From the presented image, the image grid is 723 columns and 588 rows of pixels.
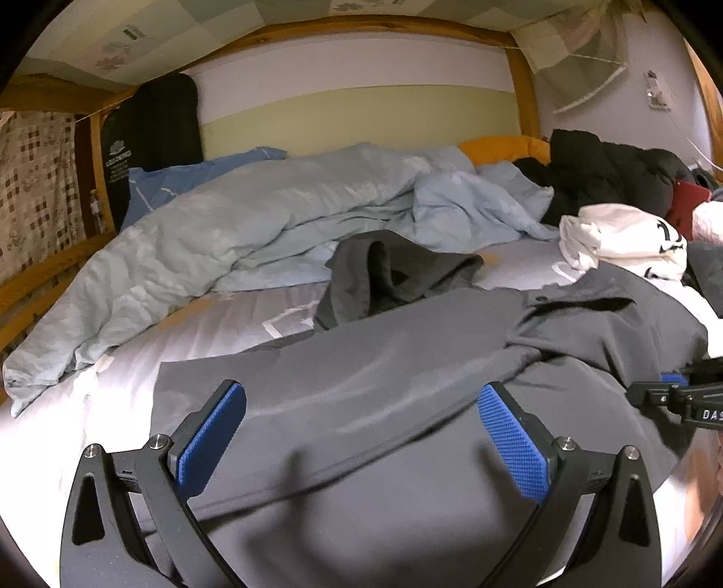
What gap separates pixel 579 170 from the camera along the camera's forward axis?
0.510m

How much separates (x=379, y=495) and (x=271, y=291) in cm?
47.0

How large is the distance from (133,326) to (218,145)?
2.649 ft

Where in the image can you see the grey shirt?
[407, 407]

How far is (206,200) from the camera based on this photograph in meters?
0.607

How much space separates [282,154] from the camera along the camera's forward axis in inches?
34.43

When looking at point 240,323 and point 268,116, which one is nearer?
point 240,323

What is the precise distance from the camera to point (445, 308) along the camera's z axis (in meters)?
0.298

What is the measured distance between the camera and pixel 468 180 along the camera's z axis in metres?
0.620

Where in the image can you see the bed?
(113, 362)

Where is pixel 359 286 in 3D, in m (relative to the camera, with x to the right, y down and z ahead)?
(-0.001, -0.019, 0.355)

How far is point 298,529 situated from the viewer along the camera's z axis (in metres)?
0.117

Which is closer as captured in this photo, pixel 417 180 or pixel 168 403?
pixel 168 403

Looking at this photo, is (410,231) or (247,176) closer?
(410,231)

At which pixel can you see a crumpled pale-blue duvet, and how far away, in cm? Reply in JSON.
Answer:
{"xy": [271, 217], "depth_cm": 59.8}

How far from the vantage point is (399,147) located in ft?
3.237

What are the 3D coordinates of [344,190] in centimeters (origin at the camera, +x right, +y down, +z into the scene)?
(-4.1, -28.9, 68.0)

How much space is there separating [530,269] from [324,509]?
0.480 metres

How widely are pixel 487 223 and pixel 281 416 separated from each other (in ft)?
2.028

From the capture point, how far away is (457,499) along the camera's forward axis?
12.5cm
